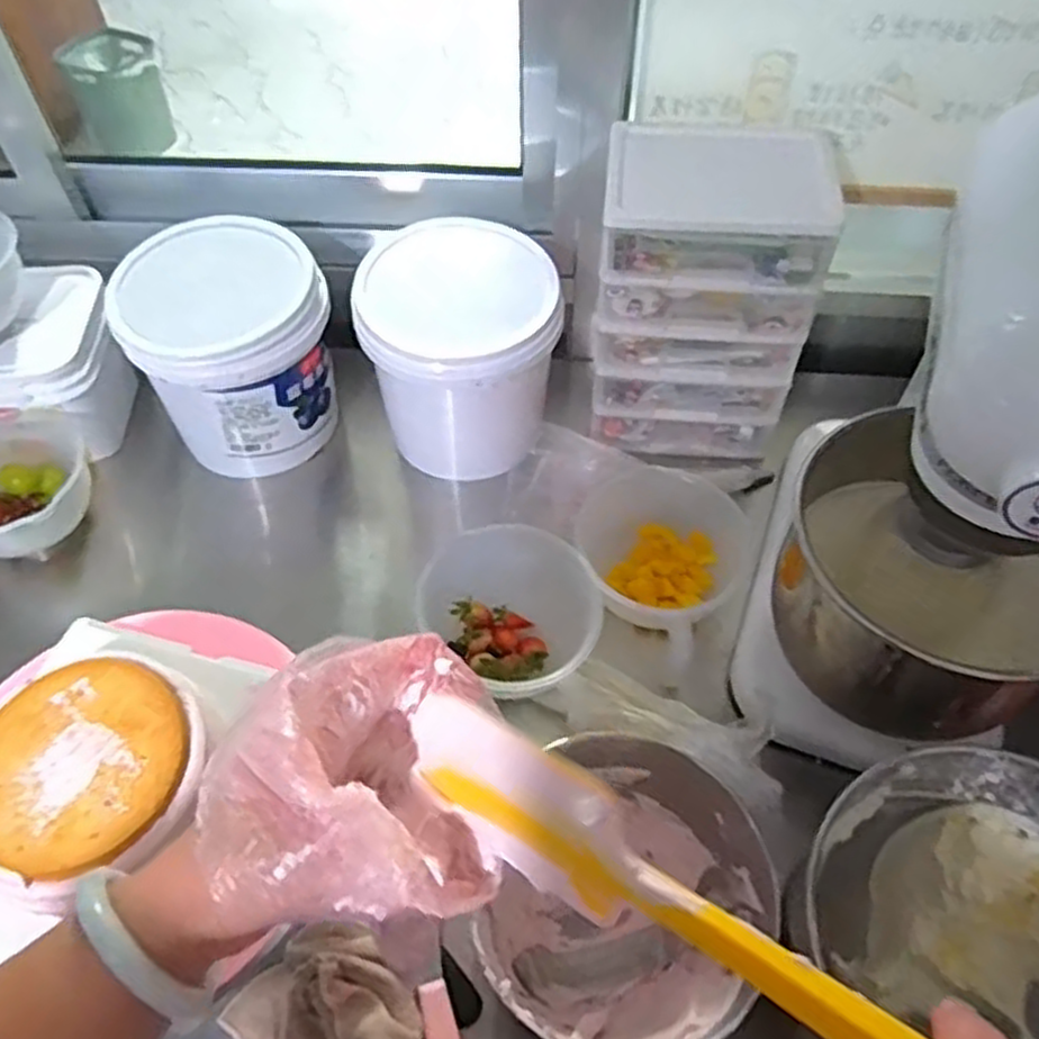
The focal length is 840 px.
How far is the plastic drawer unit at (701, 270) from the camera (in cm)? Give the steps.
Edges: (716, 127), (716, 460)
Actual span ≈ 33.5 cm
Apparent span = 460 − 127 = 333 px
Depth = focal length × actual span / apparent span = 840 × 33.5 / 333 = 84.5 cm
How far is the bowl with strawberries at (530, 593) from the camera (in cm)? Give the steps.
Edges: (416, 611), (604, 611)
Actual span ≈ 16.9 cm
Apparent span = 604 − 416 = 188 px
Depth = focal length × actual span / apparent span = 840 × 16.9 / 188 = 75.5 cm
